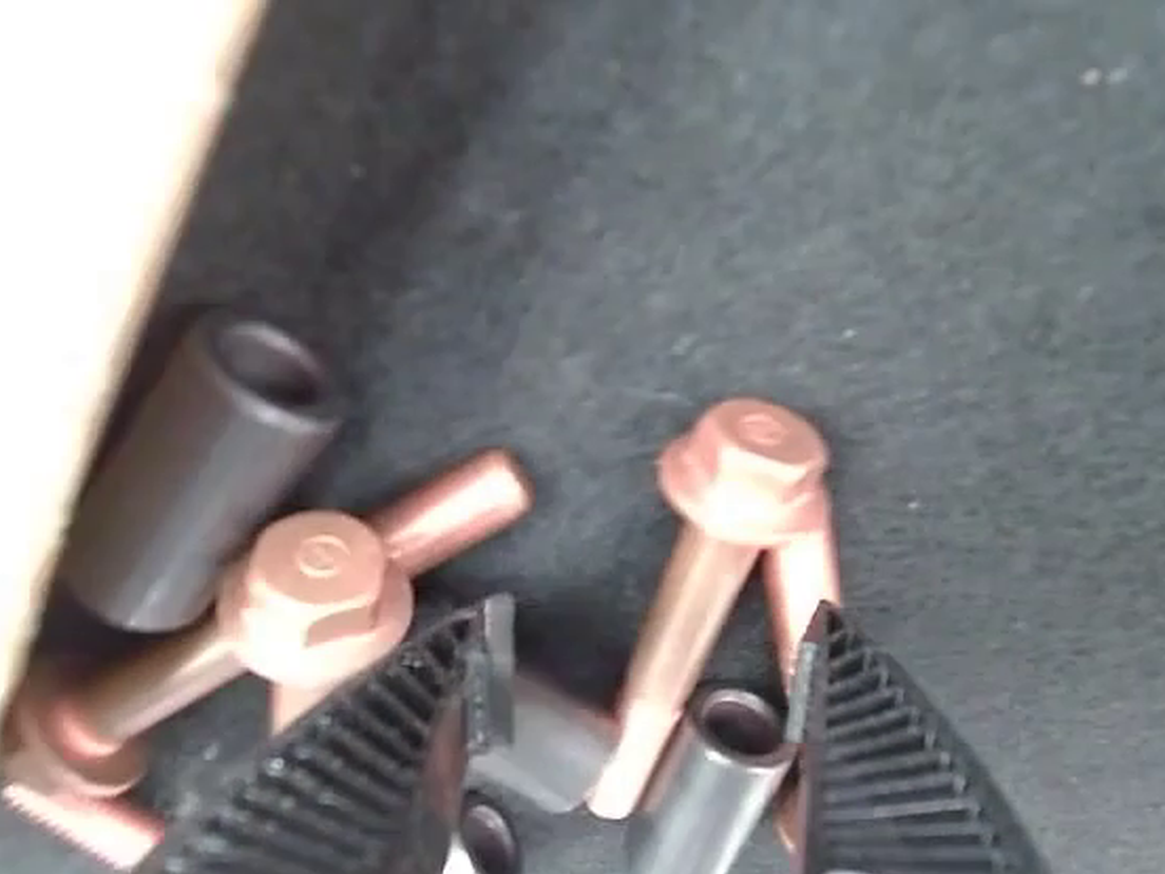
(1) Between the dark cylinder at x=239, y=412 and the image centre, which has the smaller pixel x-coordinate, the object or the centre?
Solution: the object
(2) If the robot shifts sideways to the camera's left, does it go toward or away from the copper bolt at x=315, y=606?
Solution: toward
(3) In pixel coordinates where y counts downward from the top row, which of the copper bolt at x=315, y=606 or the dark cylinder at x=239, y=412 has the larger y value?
Solution: the copper bolt
